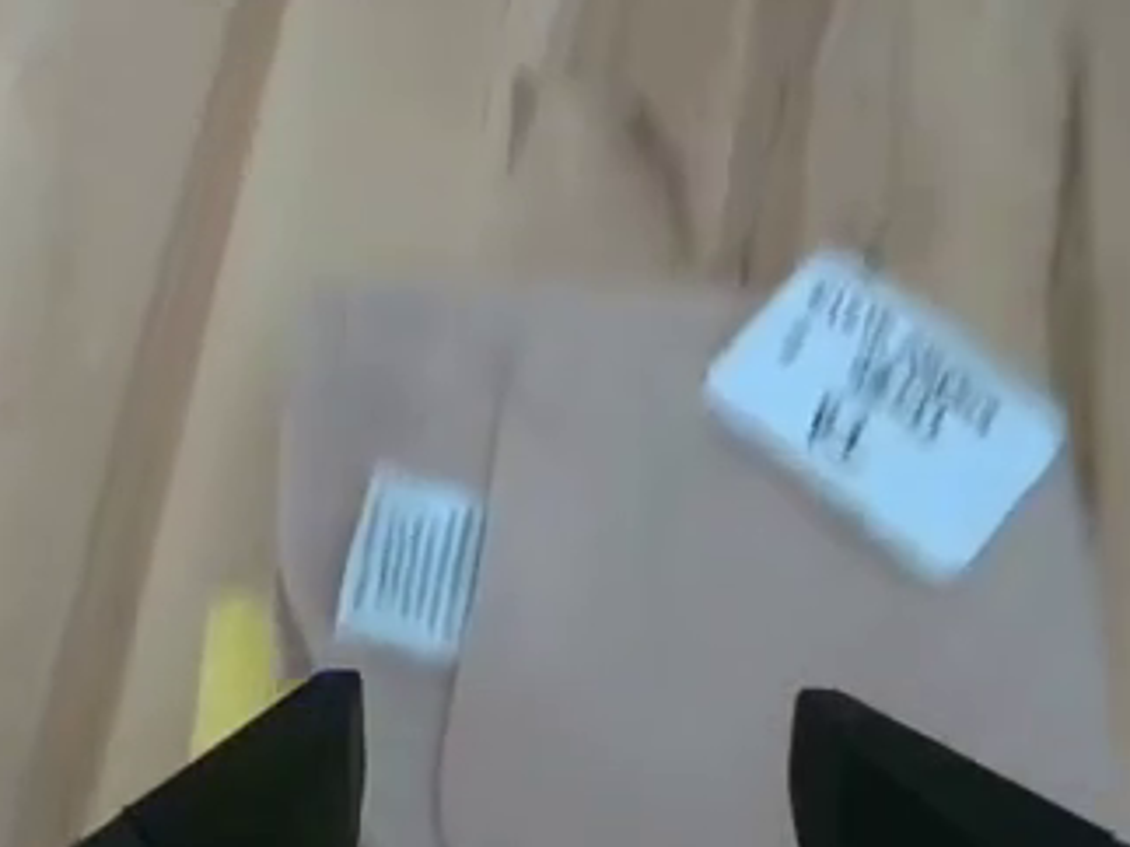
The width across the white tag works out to 0.050 metres.
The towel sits 0.168 metres from the camera.
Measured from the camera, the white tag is 0.180 metres away.
